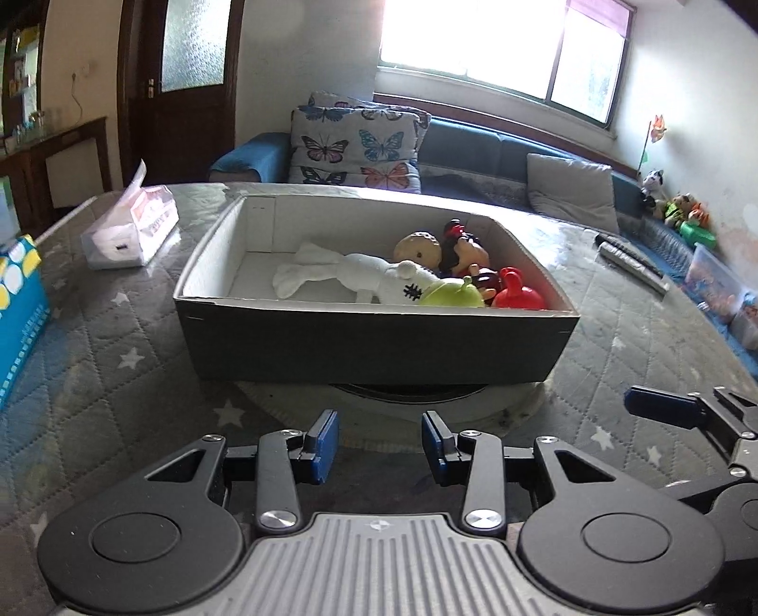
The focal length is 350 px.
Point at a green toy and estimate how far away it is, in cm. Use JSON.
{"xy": [451, 292], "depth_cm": 23.1}
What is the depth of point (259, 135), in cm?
150.0
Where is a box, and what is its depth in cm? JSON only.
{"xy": [240, 332], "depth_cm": 20.2}
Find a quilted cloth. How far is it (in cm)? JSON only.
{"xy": [109, 394], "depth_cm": 20.2}
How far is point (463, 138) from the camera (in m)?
1.67
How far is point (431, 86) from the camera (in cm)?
202.6
